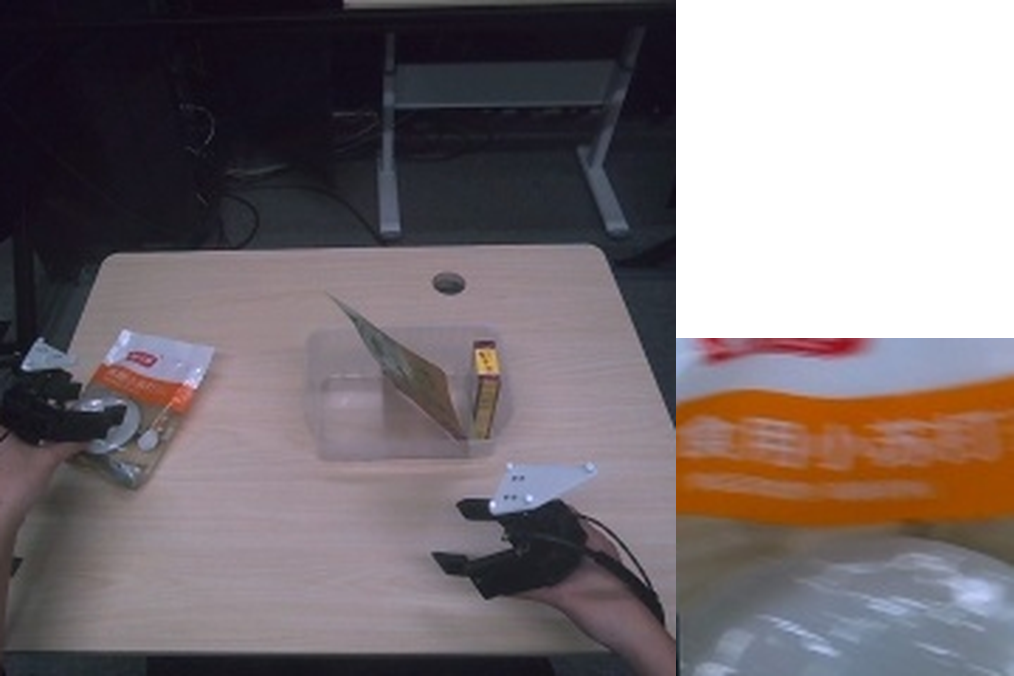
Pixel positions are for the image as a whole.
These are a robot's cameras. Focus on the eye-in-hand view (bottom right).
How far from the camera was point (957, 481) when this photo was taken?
156 mm

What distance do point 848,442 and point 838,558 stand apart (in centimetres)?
3.1

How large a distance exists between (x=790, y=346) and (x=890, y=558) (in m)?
0.069

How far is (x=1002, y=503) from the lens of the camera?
15.2 cm

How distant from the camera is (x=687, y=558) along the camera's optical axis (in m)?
0.154

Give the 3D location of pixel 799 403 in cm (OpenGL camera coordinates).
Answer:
(-1.1, 2.4, -17.0)

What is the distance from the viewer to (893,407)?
6.63 inches

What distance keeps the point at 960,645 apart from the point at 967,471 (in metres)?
0.044

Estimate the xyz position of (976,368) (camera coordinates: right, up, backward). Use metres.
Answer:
(0.032, 0.033, -0.172)

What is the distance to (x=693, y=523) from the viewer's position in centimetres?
15.5

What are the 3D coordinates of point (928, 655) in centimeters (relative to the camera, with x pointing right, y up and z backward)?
(1.5, -2.7, -12.8)

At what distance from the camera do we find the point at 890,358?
0.178 metres

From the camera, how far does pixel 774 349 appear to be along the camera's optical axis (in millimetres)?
182

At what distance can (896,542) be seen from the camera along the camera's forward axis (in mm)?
146

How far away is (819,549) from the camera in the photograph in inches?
5.81

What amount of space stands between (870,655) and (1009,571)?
0.034m

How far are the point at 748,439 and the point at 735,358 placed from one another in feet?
0.094
